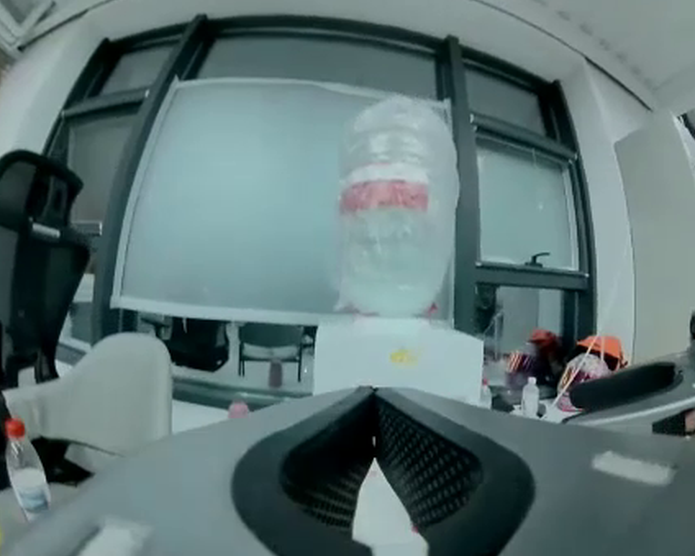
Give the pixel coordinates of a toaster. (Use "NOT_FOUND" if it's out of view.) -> NOT_FOUND
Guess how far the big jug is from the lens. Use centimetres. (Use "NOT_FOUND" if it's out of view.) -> 43.4 cm
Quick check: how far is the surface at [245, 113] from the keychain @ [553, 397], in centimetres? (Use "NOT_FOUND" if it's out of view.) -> NOT_FOUND
